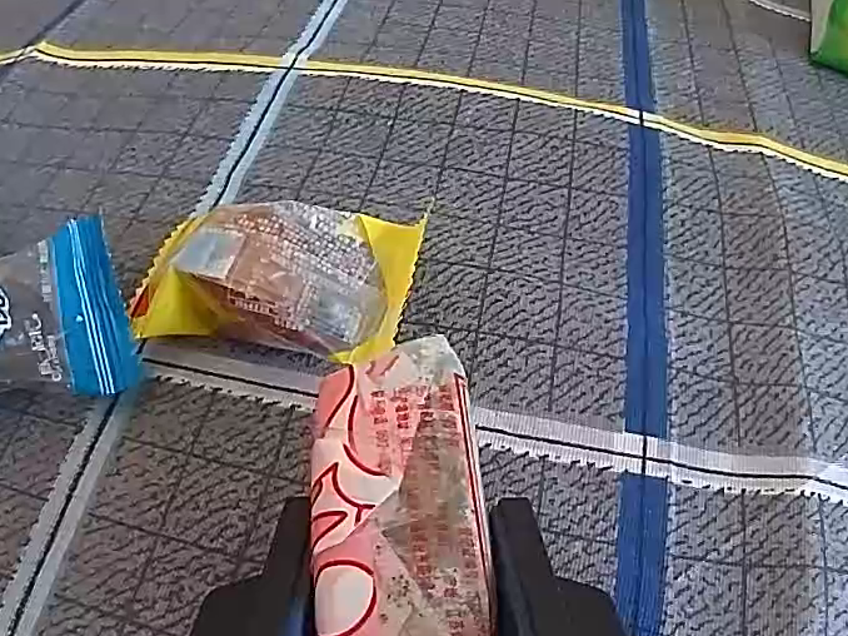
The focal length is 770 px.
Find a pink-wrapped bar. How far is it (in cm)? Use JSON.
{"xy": [398, 515], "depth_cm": 10.1}
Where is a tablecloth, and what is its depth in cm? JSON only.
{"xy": [834, 352], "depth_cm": 15.5}
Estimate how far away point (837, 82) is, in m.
0.231
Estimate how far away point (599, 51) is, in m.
0.234
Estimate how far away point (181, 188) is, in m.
0.190
